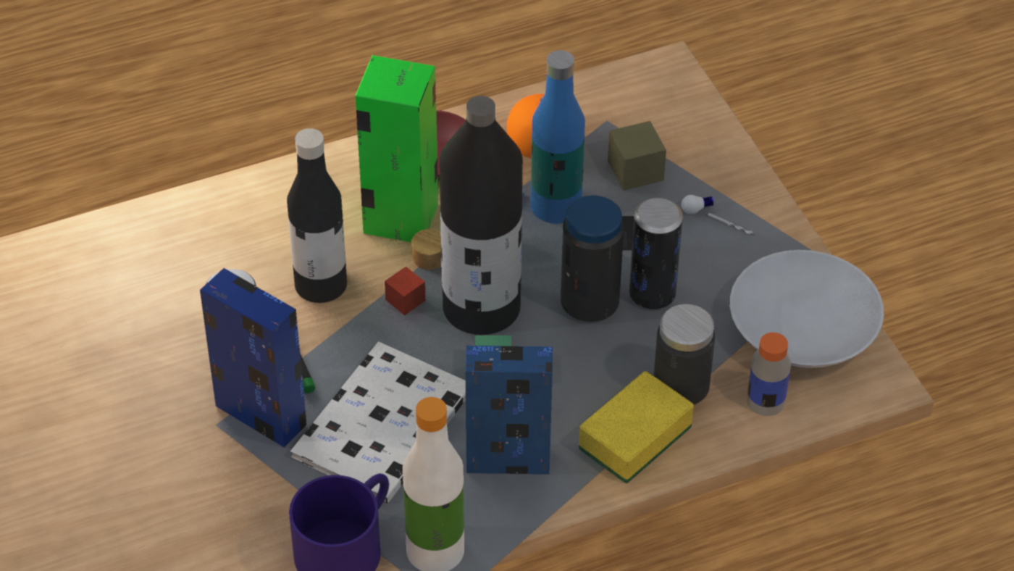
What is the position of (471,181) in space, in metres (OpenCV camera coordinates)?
(-0.037, -0.108, 2.468)

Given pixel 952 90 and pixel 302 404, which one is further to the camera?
pixel 952 90

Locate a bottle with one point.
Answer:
(557, 143)

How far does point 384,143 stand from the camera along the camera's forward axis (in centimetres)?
262.5

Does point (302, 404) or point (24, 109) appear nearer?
point (302, 404)

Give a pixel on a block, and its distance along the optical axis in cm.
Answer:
(405, 290), 264.3 cm

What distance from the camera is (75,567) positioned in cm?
243.3

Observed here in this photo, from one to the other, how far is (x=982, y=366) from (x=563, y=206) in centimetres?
96.6

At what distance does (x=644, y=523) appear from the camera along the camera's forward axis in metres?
3.25

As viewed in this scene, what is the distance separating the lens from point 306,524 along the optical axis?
2.45 m

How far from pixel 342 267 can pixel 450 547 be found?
1.319 ft

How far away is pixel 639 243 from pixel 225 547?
558 mm

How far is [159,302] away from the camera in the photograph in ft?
8.77

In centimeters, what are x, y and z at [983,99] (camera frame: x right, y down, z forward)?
(76.7, -29.9, 381.5)

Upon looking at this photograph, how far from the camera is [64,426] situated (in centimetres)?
255.5

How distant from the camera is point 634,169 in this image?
277.3cm

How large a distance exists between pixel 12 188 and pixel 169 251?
3.359ft

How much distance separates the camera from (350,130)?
3760 mm

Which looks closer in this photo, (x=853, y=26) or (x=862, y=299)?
(x=862, y=299)
